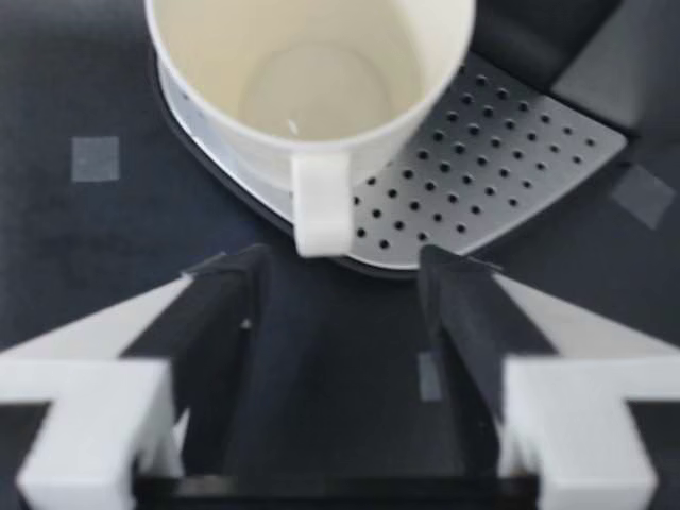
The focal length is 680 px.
camera range to pixel 520,24 (mm): 228
pixel 559,28 depth estimate (mm): 218
camera range to pixel 490,37 (mm): 243
pixel 390,191 / pixel 520,24 distance (mm): 72
pixel 152,191 depth (mm): 277
pixel 616,21 z-depth (mm): 199
